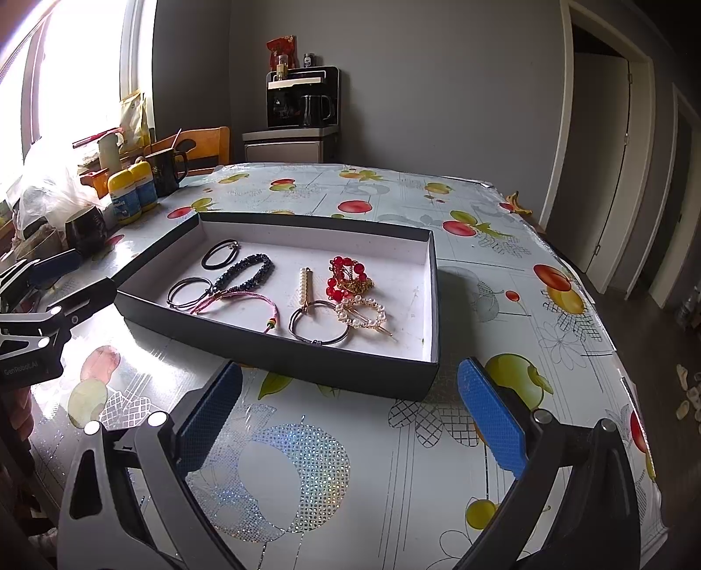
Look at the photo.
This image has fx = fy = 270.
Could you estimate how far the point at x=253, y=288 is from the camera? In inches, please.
10 inches
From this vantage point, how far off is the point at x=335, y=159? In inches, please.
52 inches
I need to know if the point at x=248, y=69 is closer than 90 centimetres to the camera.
No
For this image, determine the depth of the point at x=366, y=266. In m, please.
0.27 metres
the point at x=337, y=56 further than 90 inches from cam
No
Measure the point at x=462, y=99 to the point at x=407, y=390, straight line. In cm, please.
148 centimetres
